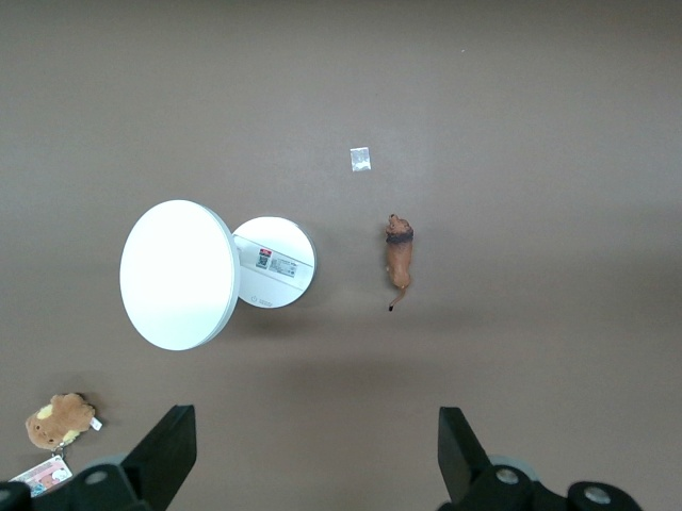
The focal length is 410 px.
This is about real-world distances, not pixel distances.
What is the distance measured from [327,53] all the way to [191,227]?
1.124ft

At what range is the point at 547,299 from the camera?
55.6 centimetres

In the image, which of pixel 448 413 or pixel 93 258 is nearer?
pixel 448 413

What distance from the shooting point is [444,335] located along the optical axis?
22.11 inches

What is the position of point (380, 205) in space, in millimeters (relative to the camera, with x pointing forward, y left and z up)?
(549, -49, 72)

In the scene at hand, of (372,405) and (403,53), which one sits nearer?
(403,53)

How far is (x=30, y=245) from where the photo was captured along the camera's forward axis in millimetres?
556

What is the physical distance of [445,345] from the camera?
0.56 metres

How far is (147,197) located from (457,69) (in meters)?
0.44

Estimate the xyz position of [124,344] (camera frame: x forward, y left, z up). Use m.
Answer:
(0.566, 0.304, -0.117)

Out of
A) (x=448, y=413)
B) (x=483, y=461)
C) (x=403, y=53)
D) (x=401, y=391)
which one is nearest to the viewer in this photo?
(x=483, y=461)

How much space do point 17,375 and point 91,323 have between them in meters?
0.13

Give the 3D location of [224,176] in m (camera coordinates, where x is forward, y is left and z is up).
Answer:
(0.547, 0.159, 0.111)

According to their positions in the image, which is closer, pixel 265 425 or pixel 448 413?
pixel 448 413

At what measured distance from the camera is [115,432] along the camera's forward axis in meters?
0.58

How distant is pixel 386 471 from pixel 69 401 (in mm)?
443

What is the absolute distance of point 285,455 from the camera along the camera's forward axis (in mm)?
577

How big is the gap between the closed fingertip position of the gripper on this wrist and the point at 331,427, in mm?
443

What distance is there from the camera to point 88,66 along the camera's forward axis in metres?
0.54

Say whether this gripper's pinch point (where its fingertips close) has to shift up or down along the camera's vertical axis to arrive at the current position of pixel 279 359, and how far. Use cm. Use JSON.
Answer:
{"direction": "down", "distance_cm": 7.4}

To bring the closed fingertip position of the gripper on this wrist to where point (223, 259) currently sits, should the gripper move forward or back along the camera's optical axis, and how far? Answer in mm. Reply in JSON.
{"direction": "forward", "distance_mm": 137}

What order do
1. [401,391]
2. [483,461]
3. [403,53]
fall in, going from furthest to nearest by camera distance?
[401,391] > [403,53] > [483,461]

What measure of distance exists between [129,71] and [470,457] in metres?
0.61

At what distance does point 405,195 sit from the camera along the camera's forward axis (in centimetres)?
54.7

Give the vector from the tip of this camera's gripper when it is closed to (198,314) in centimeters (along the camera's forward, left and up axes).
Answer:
(14.4, 9.8, 2.1)

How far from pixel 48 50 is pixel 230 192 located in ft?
0.98

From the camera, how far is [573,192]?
0.55 m
